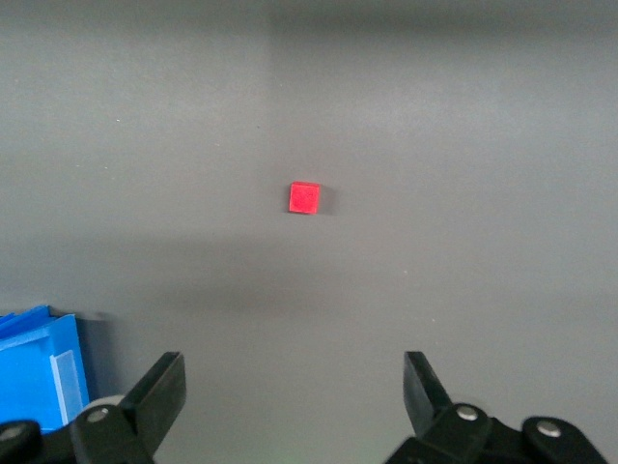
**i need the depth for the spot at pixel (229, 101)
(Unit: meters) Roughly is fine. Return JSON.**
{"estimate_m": 0.50}

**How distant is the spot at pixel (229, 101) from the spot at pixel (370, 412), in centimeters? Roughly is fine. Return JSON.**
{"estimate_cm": 52}

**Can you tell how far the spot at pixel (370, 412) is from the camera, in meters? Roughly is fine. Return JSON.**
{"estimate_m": 0.60}

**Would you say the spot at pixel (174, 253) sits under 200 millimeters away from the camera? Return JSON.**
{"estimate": false}

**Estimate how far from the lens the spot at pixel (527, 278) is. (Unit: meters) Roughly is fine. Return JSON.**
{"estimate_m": 0.53}

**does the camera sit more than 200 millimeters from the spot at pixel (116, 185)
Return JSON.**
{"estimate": true}

